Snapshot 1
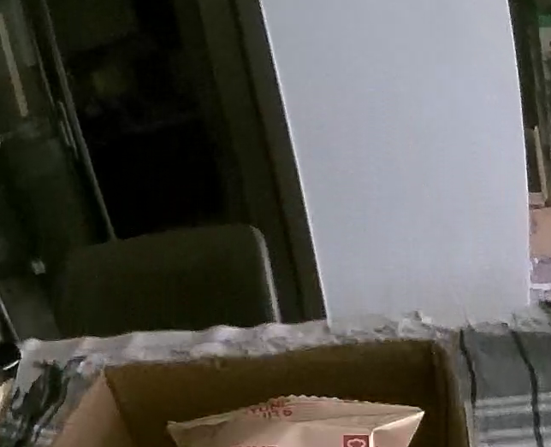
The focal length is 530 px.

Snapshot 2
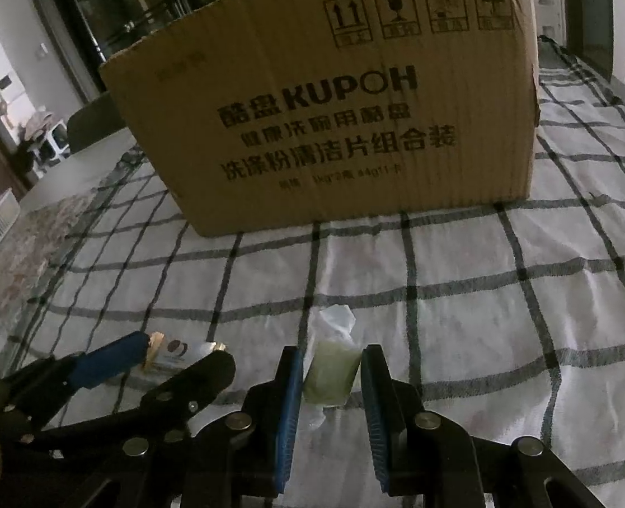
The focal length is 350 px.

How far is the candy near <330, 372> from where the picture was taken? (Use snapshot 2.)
0.11 m

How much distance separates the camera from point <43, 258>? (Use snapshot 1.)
1.83 m

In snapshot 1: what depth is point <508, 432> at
0.39 m

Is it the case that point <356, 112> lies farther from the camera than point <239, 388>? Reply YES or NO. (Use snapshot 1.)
YES

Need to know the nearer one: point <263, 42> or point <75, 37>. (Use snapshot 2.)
point <263, 42>

